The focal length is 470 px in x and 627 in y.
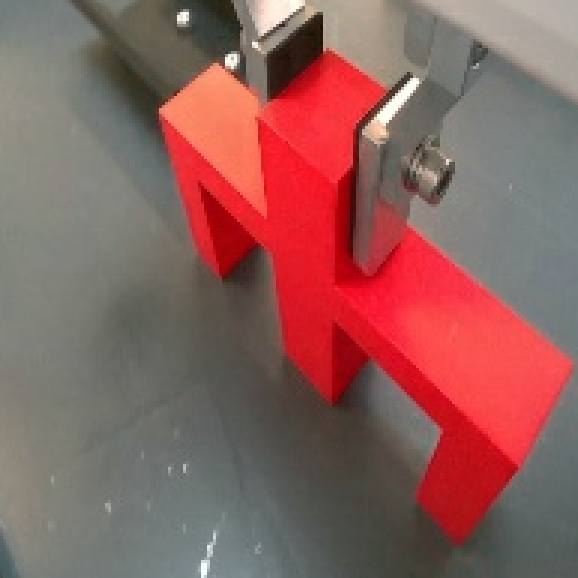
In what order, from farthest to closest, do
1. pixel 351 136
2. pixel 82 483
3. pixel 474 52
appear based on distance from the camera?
pixel 82 483, pixel 351 136, pixel 474 52

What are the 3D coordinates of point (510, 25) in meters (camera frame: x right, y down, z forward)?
(0.033, -0.029, 0.067)

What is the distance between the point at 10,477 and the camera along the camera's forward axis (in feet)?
0.635

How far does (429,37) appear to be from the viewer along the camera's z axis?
10.6cm

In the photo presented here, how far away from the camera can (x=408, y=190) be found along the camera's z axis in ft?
0.406

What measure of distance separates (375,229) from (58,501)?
5.95 inches

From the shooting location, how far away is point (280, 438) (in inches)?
7.60

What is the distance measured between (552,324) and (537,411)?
3.78 inches

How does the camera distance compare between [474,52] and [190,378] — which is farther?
[190,378]

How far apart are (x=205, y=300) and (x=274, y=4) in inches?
4.70

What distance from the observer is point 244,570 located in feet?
0.564

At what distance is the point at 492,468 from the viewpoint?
0.130 metres

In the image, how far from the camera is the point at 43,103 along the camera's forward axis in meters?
0.297

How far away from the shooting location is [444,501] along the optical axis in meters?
0.165

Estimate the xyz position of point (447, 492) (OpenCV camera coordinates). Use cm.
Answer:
(5.6, 5.3, 16.0)

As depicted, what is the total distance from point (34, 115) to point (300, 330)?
21.3 centimetres

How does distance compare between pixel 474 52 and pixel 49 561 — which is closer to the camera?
pixel 474 52

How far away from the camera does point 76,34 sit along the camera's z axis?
0.328 m

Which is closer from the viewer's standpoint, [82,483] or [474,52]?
[474,52]

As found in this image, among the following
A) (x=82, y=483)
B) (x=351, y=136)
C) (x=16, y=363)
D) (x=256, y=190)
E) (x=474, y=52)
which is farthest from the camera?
(x=16, y=363)

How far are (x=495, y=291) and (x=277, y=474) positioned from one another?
0.120 m

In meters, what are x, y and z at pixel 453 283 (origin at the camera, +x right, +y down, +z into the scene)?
(0.052, -0.001, 0.146)

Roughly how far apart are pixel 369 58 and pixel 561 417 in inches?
7.67
